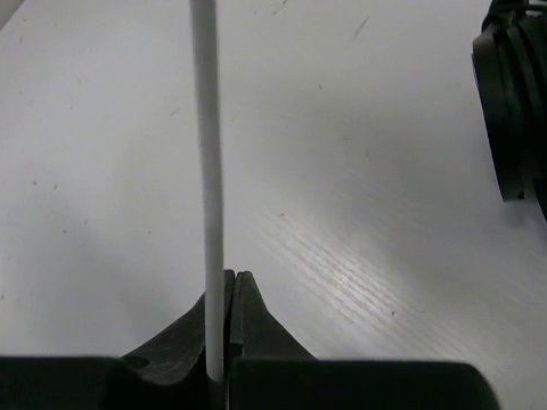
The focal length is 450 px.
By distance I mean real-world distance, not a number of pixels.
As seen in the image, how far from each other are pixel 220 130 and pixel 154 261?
0.093 m

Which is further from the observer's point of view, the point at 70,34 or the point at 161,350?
the point at 70,34

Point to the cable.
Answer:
(207,125)

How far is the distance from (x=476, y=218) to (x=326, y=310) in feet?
0.265

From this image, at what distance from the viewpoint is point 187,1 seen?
348 millimetres

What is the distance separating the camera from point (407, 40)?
25.7cm

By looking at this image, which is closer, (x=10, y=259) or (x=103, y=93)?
(x=10, y=259)

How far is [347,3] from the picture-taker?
0.284 meters

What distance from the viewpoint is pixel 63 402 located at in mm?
30

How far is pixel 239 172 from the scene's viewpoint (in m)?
0.268

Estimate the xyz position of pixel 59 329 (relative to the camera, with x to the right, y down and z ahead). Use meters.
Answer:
(-0.138, 0.081, 0.279)

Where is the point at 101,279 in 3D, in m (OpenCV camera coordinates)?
(-0.110, 0.048, 0.280)

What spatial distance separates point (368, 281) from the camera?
0.214 metres

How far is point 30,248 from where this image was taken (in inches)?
12.52

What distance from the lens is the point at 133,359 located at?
0.074 meters

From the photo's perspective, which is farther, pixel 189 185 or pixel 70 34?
pixel 70 34

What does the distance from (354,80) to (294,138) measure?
0.047m

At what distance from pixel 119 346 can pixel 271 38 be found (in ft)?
0.712
